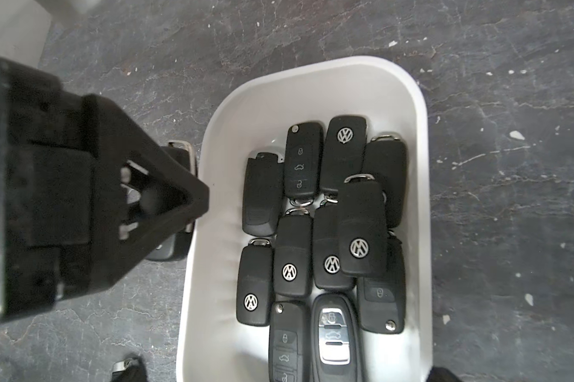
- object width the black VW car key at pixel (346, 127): 3.2 centimetres
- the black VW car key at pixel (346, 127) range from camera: 23.5 centimetres
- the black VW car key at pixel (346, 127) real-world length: 6.0 centimetres
